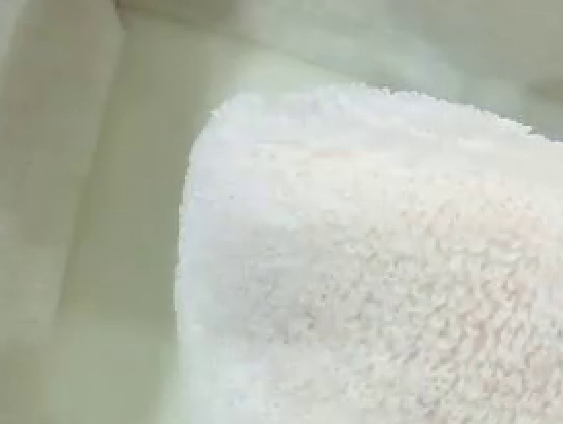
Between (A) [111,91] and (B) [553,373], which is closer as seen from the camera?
(B) [553,373]

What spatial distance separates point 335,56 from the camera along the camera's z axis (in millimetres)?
237

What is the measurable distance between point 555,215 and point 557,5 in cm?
9.1

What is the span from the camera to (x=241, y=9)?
0.212 metres

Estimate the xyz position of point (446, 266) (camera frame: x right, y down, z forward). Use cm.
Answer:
(1.9, 0.6, 8.3)

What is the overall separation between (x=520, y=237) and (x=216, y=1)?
14.8cm

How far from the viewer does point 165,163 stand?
0.244 meters

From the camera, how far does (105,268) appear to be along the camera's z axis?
246 millimetres

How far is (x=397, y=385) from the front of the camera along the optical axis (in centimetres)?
8.6

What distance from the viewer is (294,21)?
8.65 inches

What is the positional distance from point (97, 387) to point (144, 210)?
6.5 cm

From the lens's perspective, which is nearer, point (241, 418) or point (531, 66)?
point (241, 418)

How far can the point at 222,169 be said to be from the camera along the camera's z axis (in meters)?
0.092

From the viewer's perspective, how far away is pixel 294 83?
0.245 m

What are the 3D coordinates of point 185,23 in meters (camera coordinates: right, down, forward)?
(-0.032, -0.061, 0.236)

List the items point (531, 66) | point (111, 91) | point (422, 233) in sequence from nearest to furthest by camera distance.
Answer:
1. point (422, 233)
2. point (531, 66)
3. point (111, 91)

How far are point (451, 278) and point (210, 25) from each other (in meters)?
0.170

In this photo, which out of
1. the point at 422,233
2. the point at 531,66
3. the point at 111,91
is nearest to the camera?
the point at 422,233

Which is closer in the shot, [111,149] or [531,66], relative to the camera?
[531,66]

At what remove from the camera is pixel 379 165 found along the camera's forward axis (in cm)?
8.6

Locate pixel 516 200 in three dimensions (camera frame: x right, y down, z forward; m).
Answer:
(0.027, -0.002, 0.083)

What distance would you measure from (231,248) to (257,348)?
0.013 m
